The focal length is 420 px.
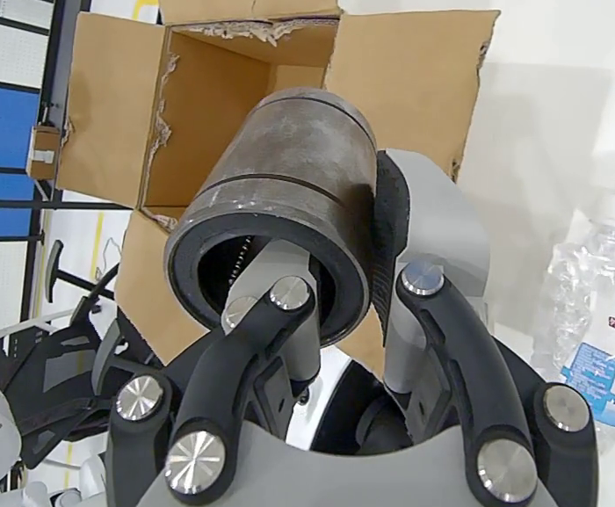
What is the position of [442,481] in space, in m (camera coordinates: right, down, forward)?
(0.019, 0.033, 0.063)

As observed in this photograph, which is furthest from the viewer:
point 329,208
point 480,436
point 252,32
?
point 252,32

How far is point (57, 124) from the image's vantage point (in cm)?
139.2

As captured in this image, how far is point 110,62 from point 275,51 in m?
0.210

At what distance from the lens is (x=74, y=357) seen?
60.87 inches

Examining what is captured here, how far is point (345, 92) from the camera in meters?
0.276

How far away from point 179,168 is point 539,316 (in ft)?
1.473

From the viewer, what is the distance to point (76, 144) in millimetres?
554

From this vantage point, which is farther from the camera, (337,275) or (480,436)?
(337,275)

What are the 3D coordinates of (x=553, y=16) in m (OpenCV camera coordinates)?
(0.202, -0.196, 0.303)

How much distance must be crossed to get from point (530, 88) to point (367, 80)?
170mm

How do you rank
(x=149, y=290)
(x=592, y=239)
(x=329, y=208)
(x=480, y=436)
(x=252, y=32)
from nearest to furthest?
(x=480, y=436)
(x=329, y=208)
(x=592, y=239)
(x=252, y=32)
(x=149, y=290)

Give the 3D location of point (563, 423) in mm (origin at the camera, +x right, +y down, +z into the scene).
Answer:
(41, 29, 68)

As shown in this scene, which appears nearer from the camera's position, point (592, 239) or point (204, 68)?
point (592, 239)

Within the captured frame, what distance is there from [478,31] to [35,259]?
423.4 centimetres

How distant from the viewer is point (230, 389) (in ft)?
0.251

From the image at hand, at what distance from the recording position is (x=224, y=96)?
0.558m

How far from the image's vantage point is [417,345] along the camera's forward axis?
89mm

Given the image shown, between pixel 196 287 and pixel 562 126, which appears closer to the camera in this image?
pixel 196 287

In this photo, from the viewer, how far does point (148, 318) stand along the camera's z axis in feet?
1.638

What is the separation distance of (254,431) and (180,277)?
5.2 centimetres

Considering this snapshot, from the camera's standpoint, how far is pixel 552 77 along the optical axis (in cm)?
31.1

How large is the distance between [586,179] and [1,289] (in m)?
4.471
